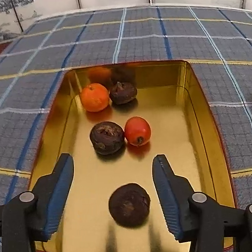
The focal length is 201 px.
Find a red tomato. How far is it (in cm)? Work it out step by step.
Pixel: (138, 131)
Endpoints: (137, 116), (137, 147)
Size in pixels = 147 − 116 = 31 px
Real size ≈ 3.4 cm
Depth = focal length × real size / size in pixels = 201 × 3.4 / 31 = 22.0 cm
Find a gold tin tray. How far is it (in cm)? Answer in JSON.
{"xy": [215, 133], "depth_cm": 17.5}
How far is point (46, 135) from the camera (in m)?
0.208
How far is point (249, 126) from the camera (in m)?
0.223
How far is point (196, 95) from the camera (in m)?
0.234
